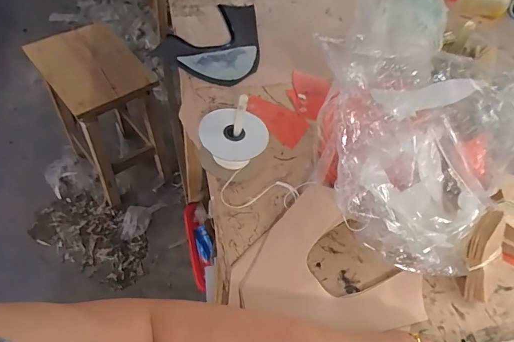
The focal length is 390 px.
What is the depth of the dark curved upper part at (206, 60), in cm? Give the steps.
Edges: (154, 51), (259, 51)
Physical span: about 18.6 cm
Apparent span = 259 - 154 = 105 px
Distance from the camera = focal length * physical span / apparent span = 390 * 18.6 / 105 = 69.1 cm
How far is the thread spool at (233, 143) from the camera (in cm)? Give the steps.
Edges: (242, 94), (242, 180)
Physical span: about 11.9 cm
Apparent span = 180 - 94 = 86 px
Distance from the camera = focal length * physical span / apparent span = 390 * 11.9 / 86 = 54.0 cm
